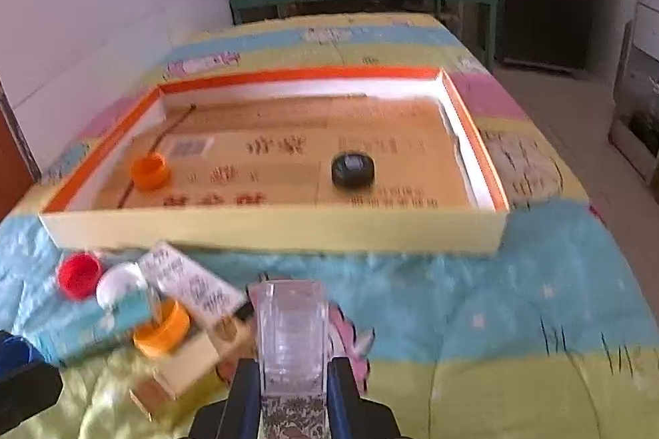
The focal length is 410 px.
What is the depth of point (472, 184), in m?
0.260
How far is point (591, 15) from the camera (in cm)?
148.4
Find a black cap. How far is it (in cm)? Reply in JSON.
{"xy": [350, 170], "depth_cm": 26.4}
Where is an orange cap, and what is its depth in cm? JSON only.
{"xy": [153, 338], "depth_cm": 18.7}
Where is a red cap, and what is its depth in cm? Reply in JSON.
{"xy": [79, 272], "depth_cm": 23.7}
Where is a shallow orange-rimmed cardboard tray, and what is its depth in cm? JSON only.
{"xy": [460, 209], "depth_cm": 19.9}
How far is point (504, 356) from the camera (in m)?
0.172
